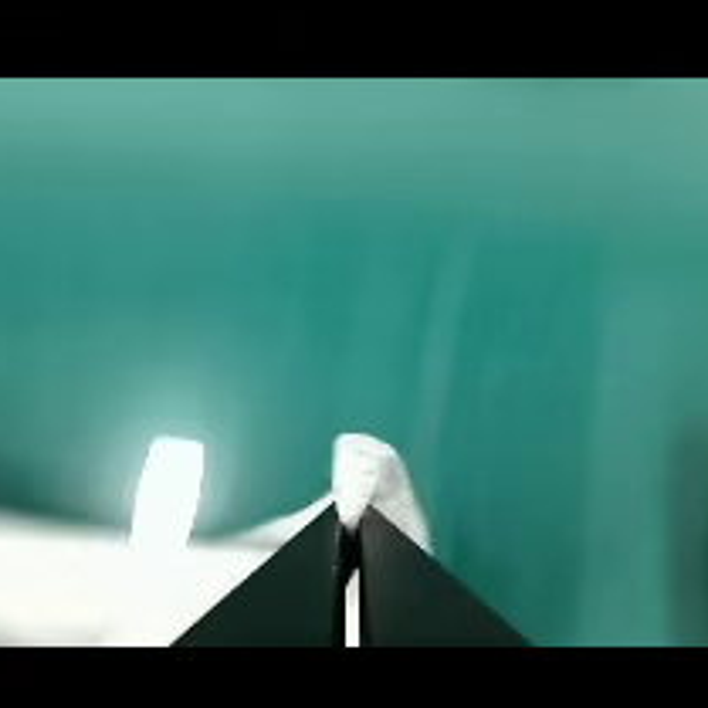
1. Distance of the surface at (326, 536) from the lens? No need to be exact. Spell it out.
Fourteen centimetres
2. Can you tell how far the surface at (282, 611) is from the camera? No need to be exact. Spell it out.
Eleven centimetres
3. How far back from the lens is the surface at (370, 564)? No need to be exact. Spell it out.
Thirteen centimetres
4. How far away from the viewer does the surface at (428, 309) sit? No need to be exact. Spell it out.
Forty-eight centimetres
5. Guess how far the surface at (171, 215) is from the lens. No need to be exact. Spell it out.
Fifty-one centimetres
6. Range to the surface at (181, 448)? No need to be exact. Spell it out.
Forty-seven centimetres
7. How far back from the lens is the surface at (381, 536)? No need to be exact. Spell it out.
Fourteen centimetres
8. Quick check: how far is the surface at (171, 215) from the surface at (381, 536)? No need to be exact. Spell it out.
Forty-one centimetres
